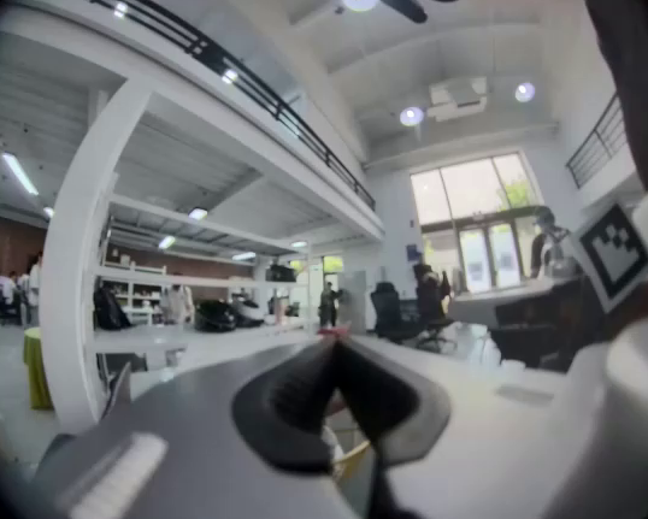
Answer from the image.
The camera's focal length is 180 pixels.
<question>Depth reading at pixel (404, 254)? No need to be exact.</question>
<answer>4.4 meters.</answer>
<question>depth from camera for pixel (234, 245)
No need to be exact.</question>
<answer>1.9 meters.</answer>
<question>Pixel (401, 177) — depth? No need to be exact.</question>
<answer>4.8 meters.</answer>
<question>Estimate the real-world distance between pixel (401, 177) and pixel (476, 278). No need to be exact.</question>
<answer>3.5 meters.</answer>
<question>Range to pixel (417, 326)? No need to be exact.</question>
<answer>2.4 meters.</answer>
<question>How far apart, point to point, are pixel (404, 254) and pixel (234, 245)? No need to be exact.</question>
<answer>4.0 meters.</answer>
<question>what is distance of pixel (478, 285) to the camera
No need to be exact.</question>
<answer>3.6 meters.</answer>
